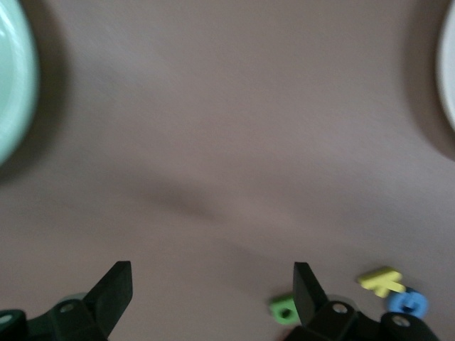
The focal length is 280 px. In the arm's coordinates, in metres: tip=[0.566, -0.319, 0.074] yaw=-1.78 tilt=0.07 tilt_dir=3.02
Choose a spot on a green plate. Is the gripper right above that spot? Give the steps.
Green plate: pixel (18, 52)
Where the gripper would land: (217, 228)
Offset right in the picture ≈ -0.140 m
Offset up in the picture ≈ 0.144 m
Picture right, in the arm's axes = (cos(yaw), sin(yaw)) = (cos(-1.78), sin(-1.78)) = (-0.208, -0.978)
Picture up, in the arm's axes = (-sin(yaw), cos(yaw)) = (0.978, -0.208)
Move = offset right × picture right + offset up × picture up = -0.140 × (-0.208, -0.978) + 0.144 × (0.978, -0.208) = (0.170, 0.107) m
New position = tip + move = (0.566, -0.319) + (0.170, 0.107) = (0.736, -0.212) m
Distance to move = √(0.170² + 0.107²) = 0.201 m
Lined up (within 0.02 m)? 0.201 ≥ 0.02, so no
